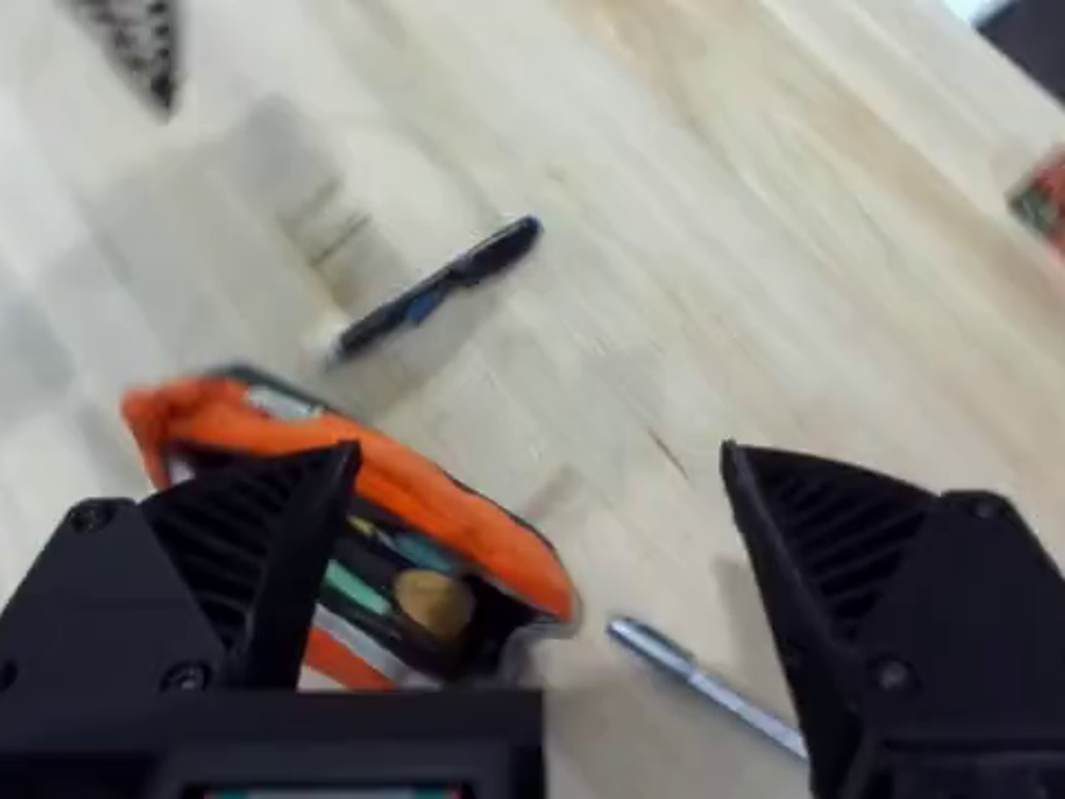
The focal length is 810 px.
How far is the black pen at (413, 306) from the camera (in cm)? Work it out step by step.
Actual size ~ 14.0 cm
Opposite edges: (329, 360), (541, 226)
Apparent size = sqrt((541 - 329)**2 + (360 - 226)**2) = 251 px
Depth = focal length * actual size / apparent size = 810 * 14.0 / 251 = 45.2 cm
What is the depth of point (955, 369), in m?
0.429
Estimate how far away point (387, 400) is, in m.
0.441
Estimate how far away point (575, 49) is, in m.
0.500
